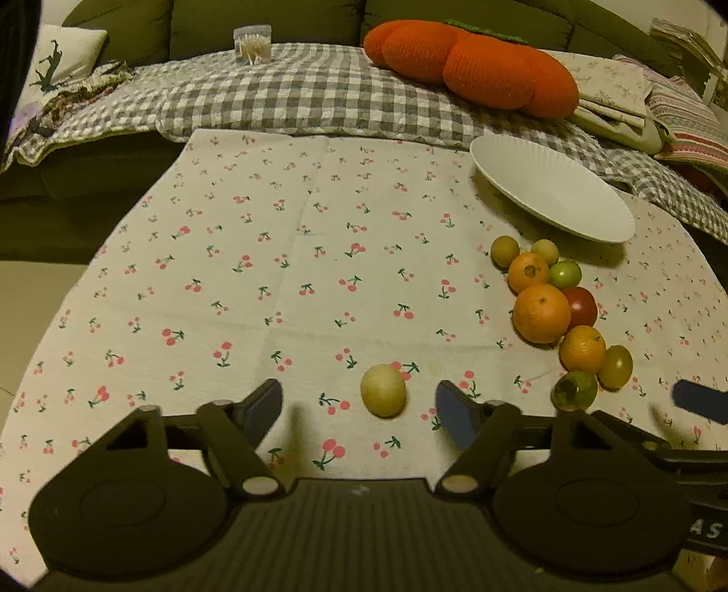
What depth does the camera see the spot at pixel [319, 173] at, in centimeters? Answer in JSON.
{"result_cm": 33.2}

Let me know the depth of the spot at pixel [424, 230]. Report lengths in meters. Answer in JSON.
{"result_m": 0.283}

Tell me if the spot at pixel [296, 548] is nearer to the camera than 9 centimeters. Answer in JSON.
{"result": true}

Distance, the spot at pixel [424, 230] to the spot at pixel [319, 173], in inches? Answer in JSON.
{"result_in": 5.2}

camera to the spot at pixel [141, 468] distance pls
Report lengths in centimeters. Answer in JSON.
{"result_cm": 5.7}

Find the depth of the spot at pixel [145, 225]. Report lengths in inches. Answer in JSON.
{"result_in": 10.4}

